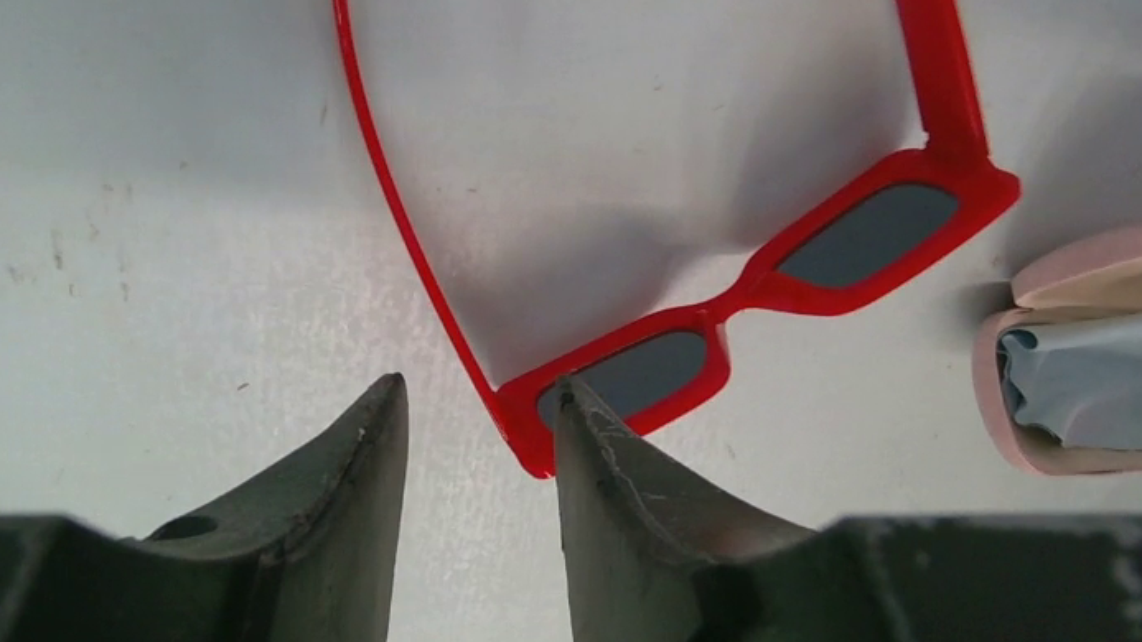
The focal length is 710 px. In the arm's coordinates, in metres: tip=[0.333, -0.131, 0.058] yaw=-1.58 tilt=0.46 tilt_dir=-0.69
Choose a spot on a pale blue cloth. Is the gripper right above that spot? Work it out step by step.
Pale blue cloth: at (1091, 372)
Spot straight below the gripper: (428, 289)
Error right in the image ≈ 0.251 m
Error up in the image ≈ -0.068 m
Image right, in the arm's axes = (cos(yaw), sin(yaw)) = (cos(-1.58), sin(-1.58)) = (-0.009, -1.000)
Image up, in the arm's axes = (-sin(yaw), cos(yaw)) = (1.000, -0.009)
Move = error right · image right + error up · image up = 0.251 · (-0.009, -1.000) + (-0.068) · (1.000, -0.009) = (-0.070, -0.250) m
Target = tip + move = (0.333, -0.131) + (-0.070, -0.250) = (0.263, -0.381) m
Length of the move = √((-0.070)² + (-0.250)²) = 0.260 m
Lined up (within 0.02 m)? 0.260 ≥ 0.02, so no
